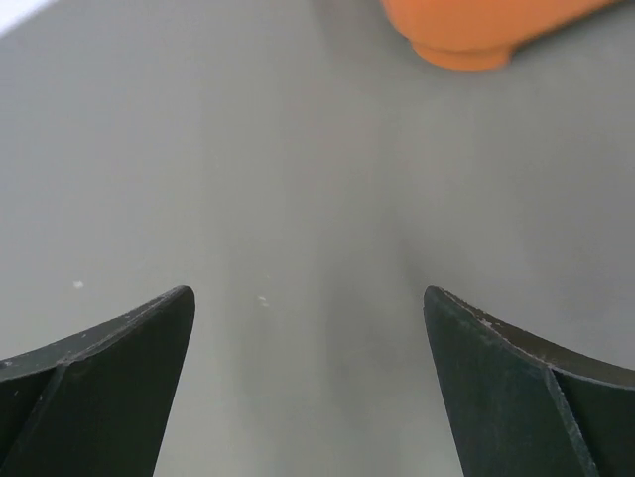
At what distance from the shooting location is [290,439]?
0.228 meters

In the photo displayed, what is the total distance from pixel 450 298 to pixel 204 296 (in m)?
0.195

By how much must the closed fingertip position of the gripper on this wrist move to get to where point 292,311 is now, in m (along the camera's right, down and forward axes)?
(-0.012, 0.025, 0.101)

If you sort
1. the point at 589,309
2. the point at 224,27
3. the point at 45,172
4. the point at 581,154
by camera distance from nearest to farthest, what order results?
the point at 589,309
the point at 581,154
the point at 224,27
the point at 45,172

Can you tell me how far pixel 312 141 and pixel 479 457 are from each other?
0.225 metres

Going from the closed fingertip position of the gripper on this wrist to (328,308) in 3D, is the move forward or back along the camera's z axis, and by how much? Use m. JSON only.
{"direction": "forward", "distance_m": 0.093}

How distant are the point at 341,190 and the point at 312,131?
0.054 metres

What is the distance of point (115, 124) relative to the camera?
365 mm

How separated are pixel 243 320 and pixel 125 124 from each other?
23.0 cm

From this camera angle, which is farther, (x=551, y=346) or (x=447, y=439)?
(x=447, y=439)

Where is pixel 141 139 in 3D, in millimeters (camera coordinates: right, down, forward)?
(-158, -92, 347)

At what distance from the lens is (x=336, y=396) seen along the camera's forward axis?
226 mm

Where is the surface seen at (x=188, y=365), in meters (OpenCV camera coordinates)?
(-0.089, 0.085, 0.267)

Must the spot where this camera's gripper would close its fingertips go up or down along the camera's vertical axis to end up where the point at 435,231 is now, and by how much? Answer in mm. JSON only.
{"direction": "up", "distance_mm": 27}

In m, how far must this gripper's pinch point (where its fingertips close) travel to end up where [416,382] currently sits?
0.103

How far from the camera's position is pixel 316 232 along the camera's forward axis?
26.0cm

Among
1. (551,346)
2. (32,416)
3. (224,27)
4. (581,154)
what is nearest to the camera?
(32,416)

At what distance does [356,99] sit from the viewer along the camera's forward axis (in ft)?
0.905

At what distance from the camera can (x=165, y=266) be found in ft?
0.977

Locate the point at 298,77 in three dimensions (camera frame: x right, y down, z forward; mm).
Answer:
(-15, -128, 301)

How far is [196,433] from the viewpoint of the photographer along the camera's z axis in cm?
25.0

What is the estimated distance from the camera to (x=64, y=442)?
0.072 metres

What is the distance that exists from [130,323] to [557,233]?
0.209 meters

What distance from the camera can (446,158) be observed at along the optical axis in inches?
9.47

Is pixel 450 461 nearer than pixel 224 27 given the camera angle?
Yes

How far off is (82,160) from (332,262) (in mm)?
278

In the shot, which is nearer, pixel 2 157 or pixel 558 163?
pixel 558 163
